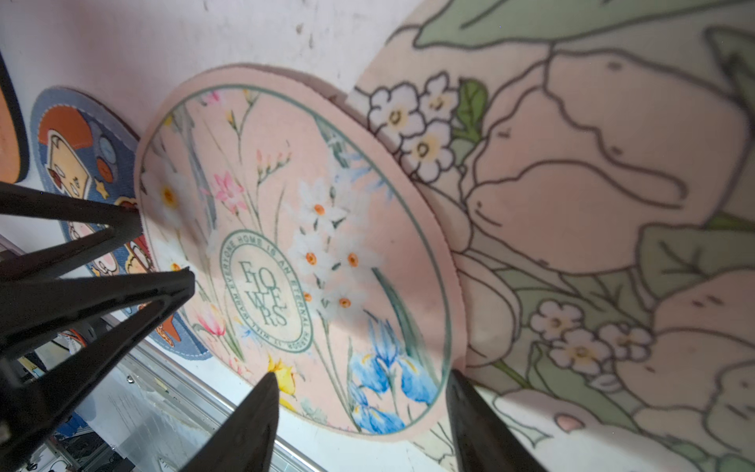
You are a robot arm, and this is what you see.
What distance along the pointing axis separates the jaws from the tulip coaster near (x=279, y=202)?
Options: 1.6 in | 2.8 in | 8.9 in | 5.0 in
1.6 in
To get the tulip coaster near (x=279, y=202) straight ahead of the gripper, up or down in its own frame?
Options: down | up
up
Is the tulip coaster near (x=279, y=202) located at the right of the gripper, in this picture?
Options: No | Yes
No
